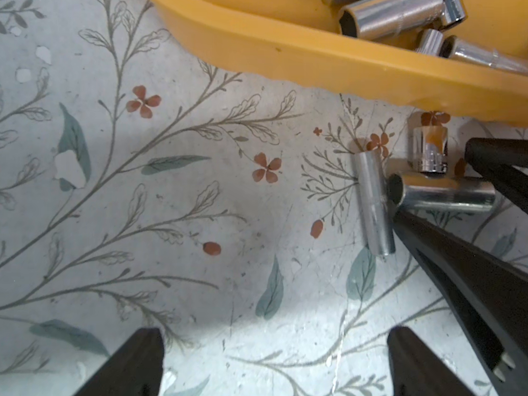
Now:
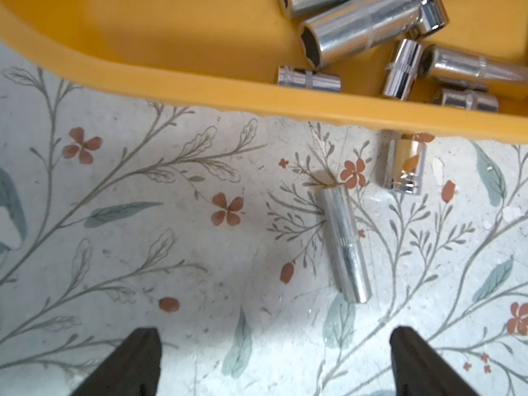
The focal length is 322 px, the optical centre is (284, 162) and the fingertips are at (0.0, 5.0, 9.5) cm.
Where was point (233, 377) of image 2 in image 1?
[265, 319]
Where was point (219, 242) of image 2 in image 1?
[259, 197]
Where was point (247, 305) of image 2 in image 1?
[280, 255]
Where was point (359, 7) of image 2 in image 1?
out of view
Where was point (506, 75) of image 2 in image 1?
[515, 66]
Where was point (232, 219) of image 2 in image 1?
[271, 177]
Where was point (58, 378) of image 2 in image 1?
[110, 306]
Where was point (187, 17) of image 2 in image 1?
out of view
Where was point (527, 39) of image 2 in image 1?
out of view
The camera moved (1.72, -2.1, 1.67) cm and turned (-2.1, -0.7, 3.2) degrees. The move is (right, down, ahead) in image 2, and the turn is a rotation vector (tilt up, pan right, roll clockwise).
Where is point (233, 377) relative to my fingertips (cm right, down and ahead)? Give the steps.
In image 1: (265, 319)
Lens distortion: small
Without the rotation = (265, 319) rotated by (2.1, 0.7, -3.2) degrees = (278, 305)
Disparity in y = 305 - 377 = -72 px
Pixels from centre = 305 - 162 = 143 px
Depth = (focal length × move down - pixels from centre × move ahead) / disparity = (322 × (-2.1) - 143 × 1.67) / (-72) = (-676.2 - 238.81) / (-72) = -915.01 / (-72) = 12.7 cm
Right of the camera ≈ -2.0 cm
Down from the camera ≈ 8.0 cm
Offset = (right, down, depth) - fingertips = (-2.0, 8.0, 12.7) - (0.0, 5.0, 9.5) = (-2.0, 3.0, 3.2) cm
Would closing now pinch that exact spot? no
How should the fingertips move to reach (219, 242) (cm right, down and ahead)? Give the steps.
In image 1: (259, 197)
Lens distortion: small
Without the rotation = (259, 197) rotated by (2.1, 0.7, -3.2) degrees = (265, 186)
Disparity in y = 186 - 242 = -56 px
Pixels from centre = 186 - 162 = 24 px
Depth = (focal length × move down - pixels from centre × move ahead) / disparity = (322 × (-2.1) - 24 × 1.67) / (-56) = (-676.2 - 40.08) / (-56) = -716.28 / (-56) = 12.8 cm
Right of the camera ≈ -2.5 cm
Down from the camera ≈ 3.0 cm
Offset = (right, down, depth) - fingertips = (-2.5, 3.0, 12.8) - (0.0, 5.0, 9.5) = (-2.5, -2.0, 3.3) cm
Would closing now pinch that exact spot? no
